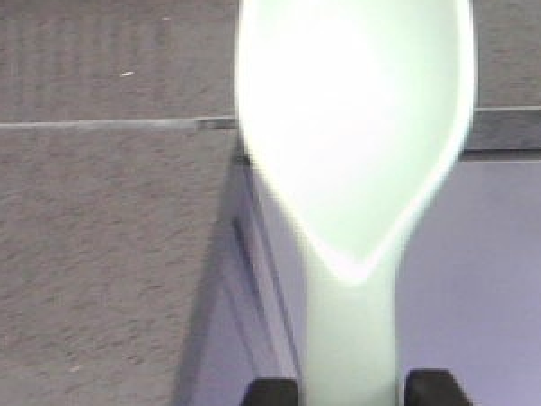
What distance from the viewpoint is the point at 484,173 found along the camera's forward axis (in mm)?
658

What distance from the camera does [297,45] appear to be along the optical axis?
161mm

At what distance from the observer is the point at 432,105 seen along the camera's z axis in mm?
148

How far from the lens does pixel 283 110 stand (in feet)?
0.504

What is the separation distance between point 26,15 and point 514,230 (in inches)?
17.45

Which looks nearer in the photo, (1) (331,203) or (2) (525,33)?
(1) (331,203)

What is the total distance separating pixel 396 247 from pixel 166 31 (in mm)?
616

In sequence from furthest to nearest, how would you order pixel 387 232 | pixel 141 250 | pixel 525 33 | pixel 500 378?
1. pixel 500 378
2. pixel 525 33
3. pixel 141 250
4. pixel 387 232

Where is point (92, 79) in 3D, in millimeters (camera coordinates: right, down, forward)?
(-135, -94, 692)

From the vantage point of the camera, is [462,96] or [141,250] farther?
[141,250]

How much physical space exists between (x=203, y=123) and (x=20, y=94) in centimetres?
15.2

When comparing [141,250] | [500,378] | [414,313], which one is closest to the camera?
[141,250]

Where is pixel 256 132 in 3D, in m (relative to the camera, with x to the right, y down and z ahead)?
(-0.002, -0.012, 0.150)

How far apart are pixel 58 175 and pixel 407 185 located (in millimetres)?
520

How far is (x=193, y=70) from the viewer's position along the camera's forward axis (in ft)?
2.233

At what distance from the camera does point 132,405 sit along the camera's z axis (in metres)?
0.497

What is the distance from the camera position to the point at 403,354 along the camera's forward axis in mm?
871

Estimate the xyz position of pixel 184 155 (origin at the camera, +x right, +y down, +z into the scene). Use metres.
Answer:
(-0.059, -0.033, 0.623)

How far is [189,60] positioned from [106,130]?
88 millimetres

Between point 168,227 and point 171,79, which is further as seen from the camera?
point 171,79

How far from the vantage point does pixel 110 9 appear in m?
0.750

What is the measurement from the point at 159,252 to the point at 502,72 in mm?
273

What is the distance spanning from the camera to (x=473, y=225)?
70.7 centimetres
